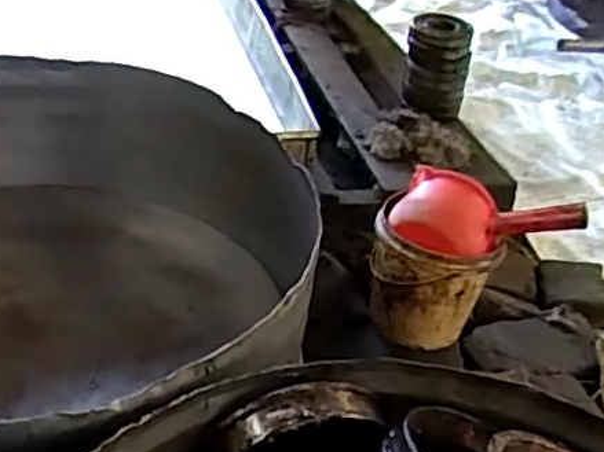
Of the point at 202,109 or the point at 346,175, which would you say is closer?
the point at 202,109

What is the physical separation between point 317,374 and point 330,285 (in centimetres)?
57.2

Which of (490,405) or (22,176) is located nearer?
(490,405)

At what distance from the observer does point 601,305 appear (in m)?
1.252

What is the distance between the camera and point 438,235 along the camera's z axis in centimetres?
105.8

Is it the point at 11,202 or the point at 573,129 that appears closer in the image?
the point at 11,202

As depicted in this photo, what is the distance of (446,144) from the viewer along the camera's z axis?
1.378m

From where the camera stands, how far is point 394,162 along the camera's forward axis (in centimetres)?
138.0

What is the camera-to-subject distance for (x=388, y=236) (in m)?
1.066

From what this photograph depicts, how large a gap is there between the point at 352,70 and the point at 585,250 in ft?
1.986

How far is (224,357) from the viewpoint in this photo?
0.619m

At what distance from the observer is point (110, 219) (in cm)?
105.6

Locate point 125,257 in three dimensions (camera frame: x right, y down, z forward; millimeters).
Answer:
(-222, 40, 994)

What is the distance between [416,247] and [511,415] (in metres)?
0.422

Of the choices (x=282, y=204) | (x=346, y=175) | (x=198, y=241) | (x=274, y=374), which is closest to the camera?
(x=274, y=374)

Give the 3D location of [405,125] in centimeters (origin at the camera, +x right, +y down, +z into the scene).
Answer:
(18.0, -17.5, 140.5)

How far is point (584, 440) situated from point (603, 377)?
546 millimetres

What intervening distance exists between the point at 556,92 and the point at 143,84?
1227 mm

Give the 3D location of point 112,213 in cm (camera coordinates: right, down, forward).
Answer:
(-25.5, -1.6, 105.9)

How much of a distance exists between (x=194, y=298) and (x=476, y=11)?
5.252ft

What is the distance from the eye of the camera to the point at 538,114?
1.840m

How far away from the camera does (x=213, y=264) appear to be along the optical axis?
3.295 feet

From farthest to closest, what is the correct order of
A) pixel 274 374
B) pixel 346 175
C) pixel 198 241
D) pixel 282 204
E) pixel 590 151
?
pixel 590 151
pixel 346 175
pixel 198 241
pixel 282 204
pixel 274 374
